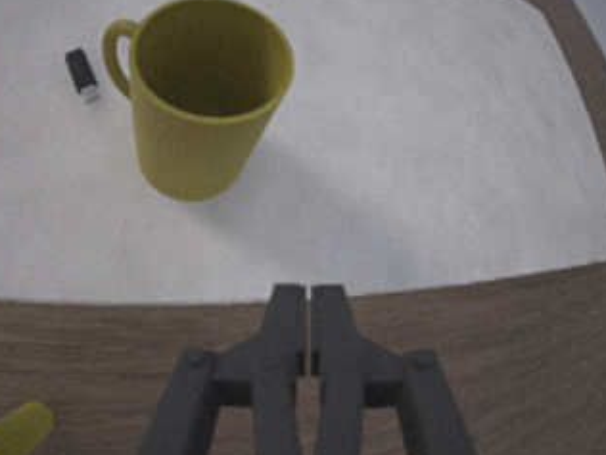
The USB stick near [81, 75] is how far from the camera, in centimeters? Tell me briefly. The camera sees the USB stick near [81, 75] at a depth of 23cm.
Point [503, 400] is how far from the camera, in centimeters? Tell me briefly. The camera sees point [503, 400] at a depth of 116cm.
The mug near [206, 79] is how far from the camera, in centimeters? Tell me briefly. The camera sees the mug near [206, 79] at a depth of 24cm.
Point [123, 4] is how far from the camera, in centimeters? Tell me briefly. The camera sees point [123, 4] at a depth of 26cm.
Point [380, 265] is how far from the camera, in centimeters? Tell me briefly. The camera sees point [380, 265] at a depth of 29cm.
